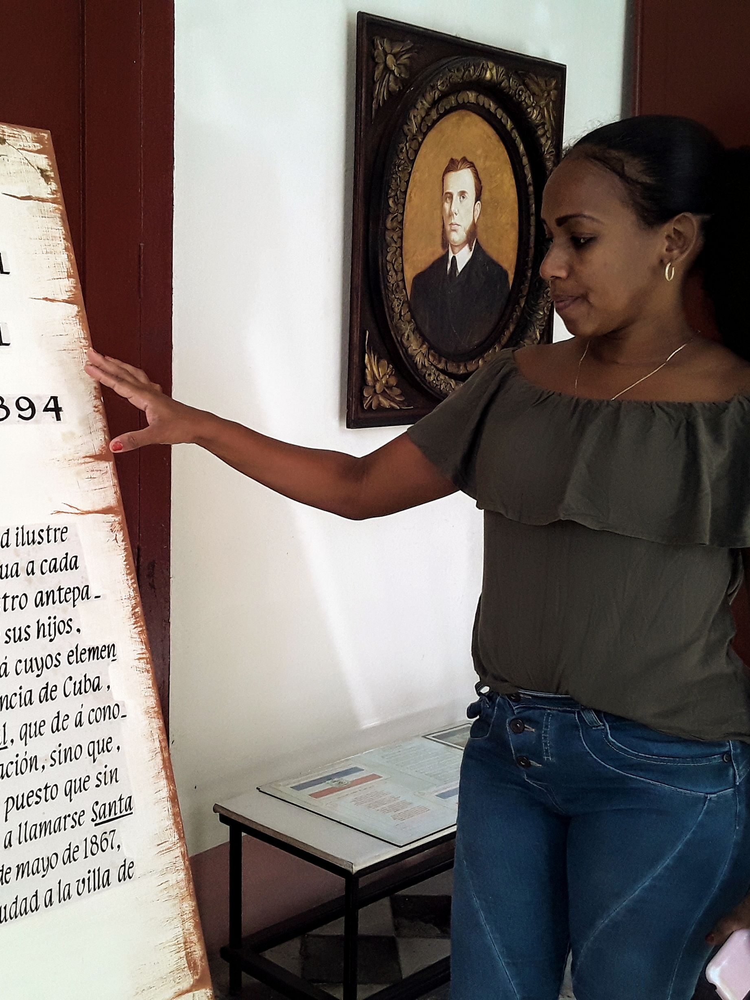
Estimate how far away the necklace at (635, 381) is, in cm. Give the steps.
Opposite edges: (585, 345), (687, 345)
True size ≈ 11.6 cm
Size in pixels = 687 − 585 = 102 px
Focal length ≈ 1190 px
Distance = focal length × true size ÷ size in pixels = 1190 × 11.6 ÷ 102 = 135.3 cm
